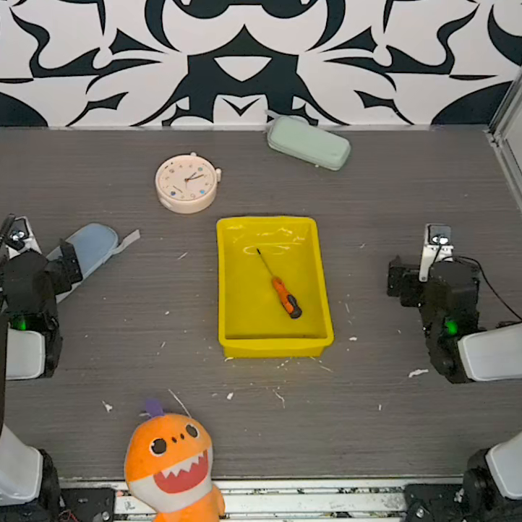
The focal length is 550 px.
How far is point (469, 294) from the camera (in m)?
0.73
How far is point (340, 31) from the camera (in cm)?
109.9
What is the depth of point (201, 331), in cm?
93.6
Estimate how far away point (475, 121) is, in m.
1.27
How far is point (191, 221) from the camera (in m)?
1.08
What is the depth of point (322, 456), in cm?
80.8
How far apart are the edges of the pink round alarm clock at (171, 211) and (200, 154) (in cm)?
14.3
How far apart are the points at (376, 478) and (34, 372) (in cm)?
50.7
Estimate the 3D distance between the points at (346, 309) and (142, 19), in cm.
67.2
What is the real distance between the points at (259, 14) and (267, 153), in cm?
29.1
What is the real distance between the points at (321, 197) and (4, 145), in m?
0.71
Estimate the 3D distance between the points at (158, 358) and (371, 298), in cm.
38.3
